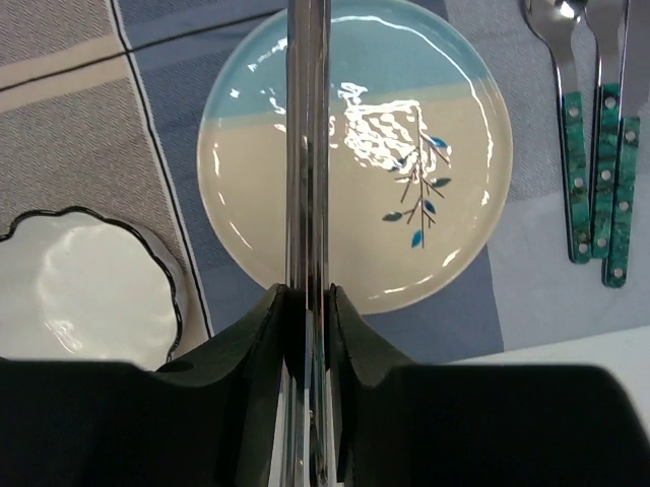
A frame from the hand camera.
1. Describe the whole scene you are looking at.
You are looking down at a table setting on a cloth with blue, grey and beige areas. A glossy round plate in blue and cream with a leafy branch design sits in the middle, with a white scalloped dish with a dark rim to the left and green-handled cutlery at the upper right. Your dark gripper reaches in from the bottom, with a shiny metallic strip running up the middle of the view.
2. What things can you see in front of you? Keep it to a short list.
Plate, white bowl, cutlery, striped cloth
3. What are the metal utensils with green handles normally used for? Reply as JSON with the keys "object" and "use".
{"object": "cutlery", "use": "eating food"}
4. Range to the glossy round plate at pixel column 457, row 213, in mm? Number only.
271
